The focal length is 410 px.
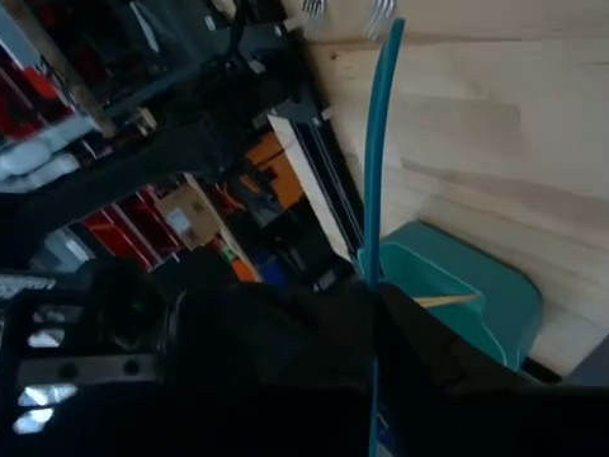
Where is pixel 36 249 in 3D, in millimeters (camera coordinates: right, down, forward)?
(-279, 22, 453)

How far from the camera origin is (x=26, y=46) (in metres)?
1.947

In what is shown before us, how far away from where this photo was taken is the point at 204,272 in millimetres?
4099

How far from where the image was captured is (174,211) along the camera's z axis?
262.4 centimetres

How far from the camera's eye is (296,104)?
0.513 m

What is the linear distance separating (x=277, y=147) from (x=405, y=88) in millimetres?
2310

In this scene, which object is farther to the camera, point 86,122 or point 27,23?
point 86,122

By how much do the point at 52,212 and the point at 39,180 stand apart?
2.087 metres

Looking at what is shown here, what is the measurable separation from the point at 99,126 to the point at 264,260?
1550mm

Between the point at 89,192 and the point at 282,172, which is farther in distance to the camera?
the point at 282,172

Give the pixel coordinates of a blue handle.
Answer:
(377,152)

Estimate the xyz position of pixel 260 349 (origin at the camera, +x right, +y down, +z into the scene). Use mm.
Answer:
(-15, 43, 147)

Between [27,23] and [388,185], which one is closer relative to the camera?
[388,185]

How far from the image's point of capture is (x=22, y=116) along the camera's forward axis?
10.370 ft

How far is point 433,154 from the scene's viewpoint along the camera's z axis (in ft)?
1.281

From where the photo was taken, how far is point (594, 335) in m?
0.357

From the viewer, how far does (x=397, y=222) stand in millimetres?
539

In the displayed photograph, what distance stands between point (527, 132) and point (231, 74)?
0.318 m
